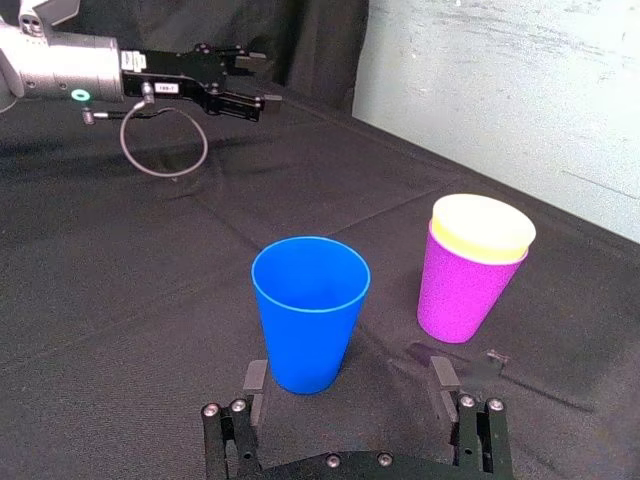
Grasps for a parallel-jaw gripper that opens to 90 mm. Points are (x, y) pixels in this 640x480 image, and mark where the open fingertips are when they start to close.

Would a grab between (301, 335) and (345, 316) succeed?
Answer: No

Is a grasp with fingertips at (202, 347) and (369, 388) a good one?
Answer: No

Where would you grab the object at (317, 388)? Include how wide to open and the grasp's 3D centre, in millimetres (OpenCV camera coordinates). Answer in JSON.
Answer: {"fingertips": [[235, 303], [380, 315]], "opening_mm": 85, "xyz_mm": [-9, 37, 230]}

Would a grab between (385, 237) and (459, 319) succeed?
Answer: No

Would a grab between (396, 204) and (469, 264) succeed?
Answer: No

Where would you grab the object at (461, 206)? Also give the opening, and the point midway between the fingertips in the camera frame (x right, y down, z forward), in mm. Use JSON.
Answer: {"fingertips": [[409, 235], [535, 278]], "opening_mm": 85, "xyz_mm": [98, 7, 266]}

